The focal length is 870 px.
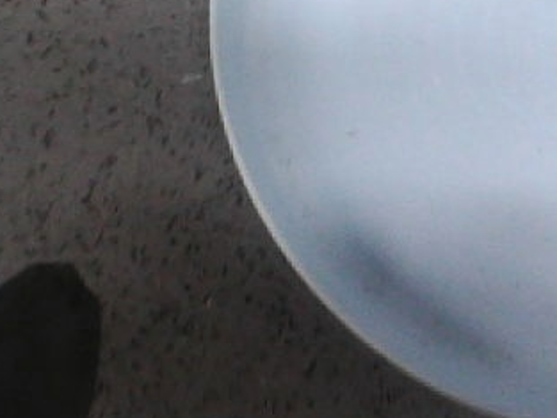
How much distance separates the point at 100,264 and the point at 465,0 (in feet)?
0.373

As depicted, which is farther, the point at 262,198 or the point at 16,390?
the point at 262,198

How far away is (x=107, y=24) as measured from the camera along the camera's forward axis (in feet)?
0.722

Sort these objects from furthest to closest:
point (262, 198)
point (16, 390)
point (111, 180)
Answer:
1. point (111, 180)
2. point (262, 198)
3. point (16, 390)

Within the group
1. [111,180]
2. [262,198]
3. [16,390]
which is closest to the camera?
[16,390]

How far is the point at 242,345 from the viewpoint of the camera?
0.210 meters

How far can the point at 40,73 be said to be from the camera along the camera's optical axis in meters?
0.217

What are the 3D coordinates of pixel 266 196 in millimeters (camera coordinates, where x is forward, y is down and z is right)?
(195, -3, -3)

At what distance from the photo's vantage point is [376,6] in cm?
22.2

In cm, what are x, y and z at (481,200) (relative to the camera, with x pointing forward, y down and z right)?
(21.6, -0.2, 5.1)

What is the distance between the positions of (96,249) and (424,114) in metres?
0.087

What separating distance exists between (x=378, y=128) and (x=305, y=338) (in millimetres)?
55

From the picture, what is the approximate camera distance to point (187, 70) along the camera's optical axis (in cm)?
22.0

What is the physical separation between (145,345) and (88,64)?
0.229 feet

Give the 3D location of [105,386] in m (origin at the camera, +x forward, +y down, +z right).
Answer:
(0.207, 0.040, -0.039)

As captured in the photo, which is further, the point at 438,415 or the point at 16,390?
the point at 438,415

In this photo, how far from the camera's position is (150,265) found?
0.695ft

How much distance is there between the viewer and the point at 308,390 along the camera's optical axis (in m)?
0.209

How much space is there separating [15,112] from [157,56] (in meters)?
0.036

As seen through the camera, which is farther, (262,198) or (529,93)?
(529,93)

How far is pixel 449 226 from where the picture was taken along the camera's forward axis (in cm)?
21.5

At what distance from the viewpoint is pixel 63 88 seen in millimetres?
217
